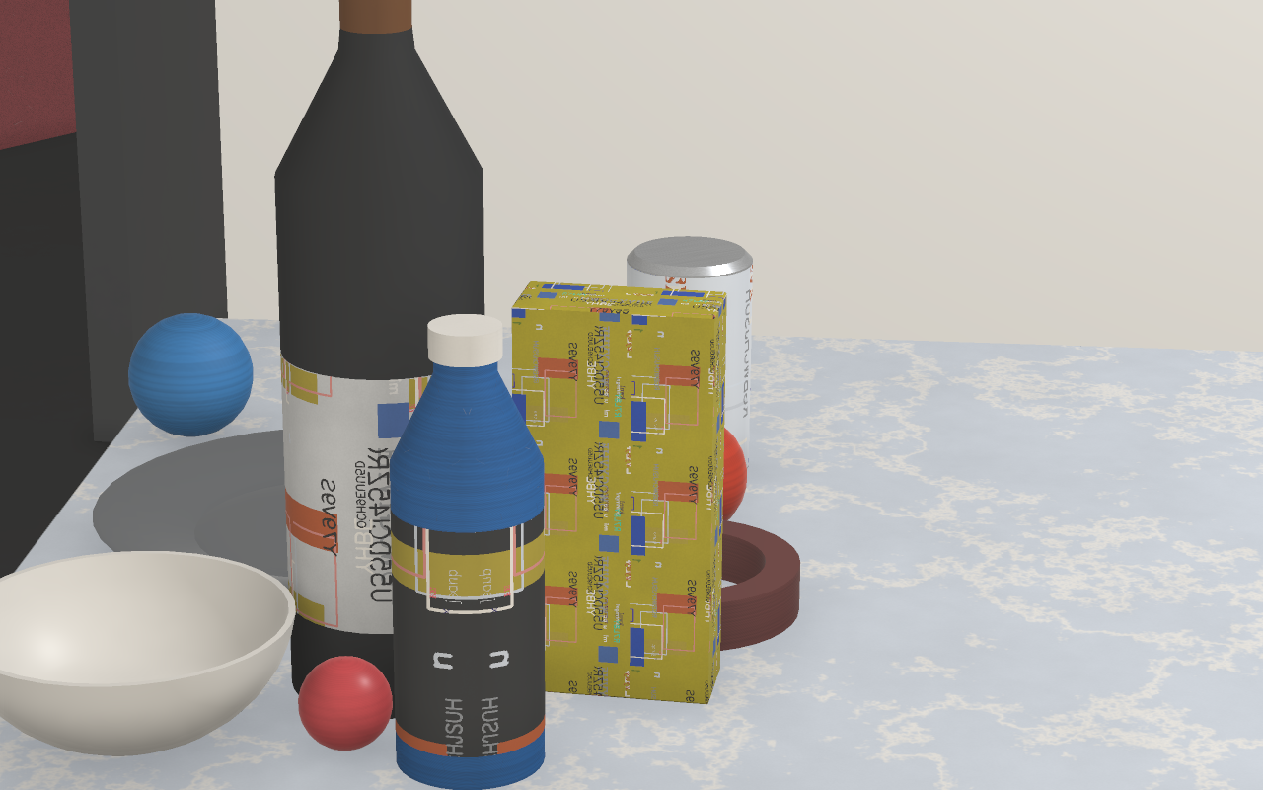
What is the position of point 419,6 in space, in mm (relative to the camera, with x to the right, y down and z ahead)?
(-135, -247, 1836)

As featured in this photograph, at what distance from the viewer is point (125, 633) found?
50.79 inches

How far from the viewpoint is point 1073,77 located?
1.815 meters

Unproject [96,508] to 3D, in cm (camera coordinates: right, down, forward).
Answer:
(-26.8, 5.7, 144.2)

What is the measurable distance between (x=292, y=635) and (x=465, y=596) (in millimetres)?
141

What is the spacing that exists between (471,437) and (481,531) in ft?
0.124

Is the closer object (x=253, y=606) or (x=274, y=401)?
(x=253, y=606)

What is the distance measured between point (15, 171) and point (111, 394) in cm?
156.5

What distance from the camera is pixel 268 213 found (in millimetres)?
1889

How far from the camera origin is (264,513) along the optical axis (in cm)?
147.1

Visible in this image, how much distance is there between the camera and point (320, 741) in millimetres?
1210

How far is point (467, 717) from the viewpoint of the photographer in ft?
3.859

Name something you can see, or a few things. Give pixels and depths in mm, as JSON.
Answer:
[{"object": "bowl", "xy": [135, 642], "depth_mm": 1289}, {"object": "box", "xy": [628, 483], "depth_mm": 1239}]

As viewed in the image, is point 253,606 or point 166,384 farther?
point 166,384

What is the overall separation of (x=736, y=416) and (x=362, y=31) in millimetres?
403

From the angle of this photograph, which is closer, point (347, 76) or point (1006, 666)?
point (347, 76)

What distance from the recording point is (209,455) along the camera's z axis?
4.991ft

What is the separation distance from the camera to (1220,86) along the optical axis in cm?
180.9
